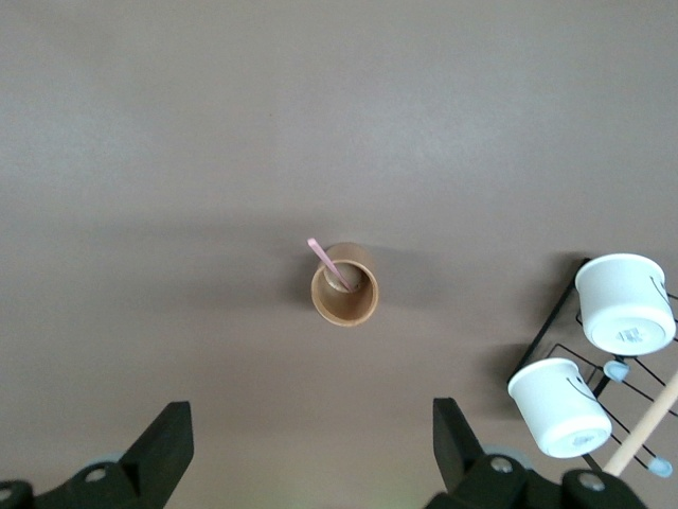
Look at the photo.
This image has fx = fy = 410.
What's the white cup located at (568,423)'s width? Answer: Just about 0.086 m.
